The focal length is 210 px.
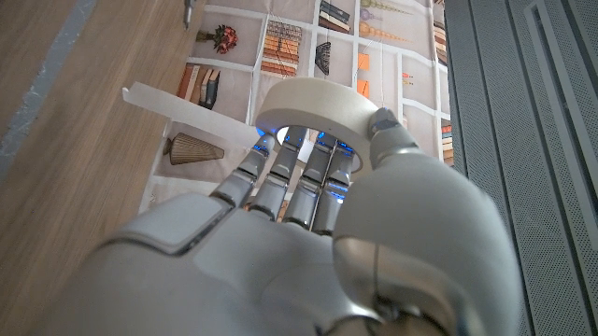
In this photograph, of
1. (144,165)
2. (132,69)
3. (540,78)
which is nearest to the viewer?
(132,69)

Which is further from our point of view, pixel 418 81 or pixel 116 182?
pixel 418 81

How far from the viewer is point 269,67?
599mm

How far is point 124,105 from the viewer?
0.359 m

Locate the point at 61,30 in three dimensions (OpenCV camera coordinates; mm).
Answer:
(-279, -155, 240)

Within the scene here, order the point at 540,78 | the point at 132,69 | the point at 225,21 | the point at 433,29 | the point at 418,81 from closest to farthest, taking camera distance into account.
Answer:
the point at 132,69
the point at 225,21
the point at 418,81
the point at 433,29
the point at 540,78

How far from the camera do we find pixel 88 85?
28.5cm

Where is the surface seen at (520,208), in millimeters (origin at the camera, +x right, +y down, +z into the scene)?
(1126, 159, 1073)

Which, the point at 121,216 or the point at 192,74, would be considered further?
the point at 192,74

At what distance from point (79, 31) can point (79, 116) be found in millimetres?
98

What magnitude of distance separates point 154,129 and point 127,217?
0.179 meters

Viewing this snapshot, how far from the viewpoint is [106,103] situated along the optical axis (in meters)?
0.320

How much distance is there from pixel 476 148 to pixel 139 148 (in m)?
1.713

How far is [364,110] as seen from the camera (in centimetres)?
12.0

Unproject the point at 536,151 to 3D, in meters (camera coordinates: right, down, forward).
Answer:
(1.173, -0.110, 1.043)

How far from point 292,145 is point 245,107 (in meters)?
0.459

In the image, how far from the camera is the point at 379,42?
2.319 feet

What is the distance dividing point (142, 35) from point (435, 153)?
790 mm

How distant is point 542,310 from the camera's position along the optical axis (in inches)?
37.03

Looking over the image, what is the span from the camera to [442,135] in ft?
2.243

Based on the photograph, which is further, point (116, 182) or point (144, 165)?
point (144, 165)

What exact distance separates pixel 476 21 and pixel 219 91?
6.305 ft

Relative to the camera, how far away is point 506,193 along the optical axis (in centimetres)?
114.2
